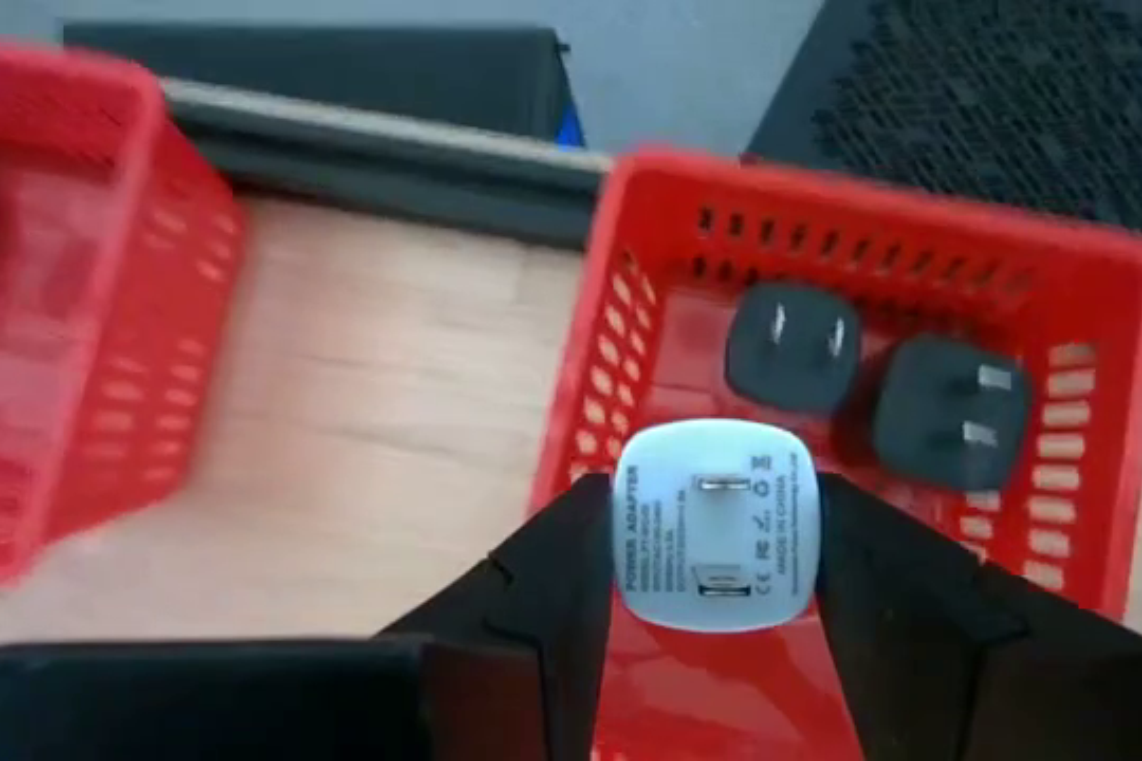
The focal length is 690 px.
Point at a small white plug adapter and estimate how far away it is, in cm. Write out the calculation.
Position in the image: (713, 527)
Endpoints: (715, 419), (715, 633)
Size in pixels = 633 - 419 = 214 px
Physical size ≈ 2.9 cm
Distance = focal length × physical size / size in pixels = 690 × 2.9 / 214 = 9.4 cm
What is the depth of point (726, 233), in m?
0.153
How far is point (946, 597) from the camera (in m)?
0.067
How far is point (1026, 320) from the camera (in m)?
0.155
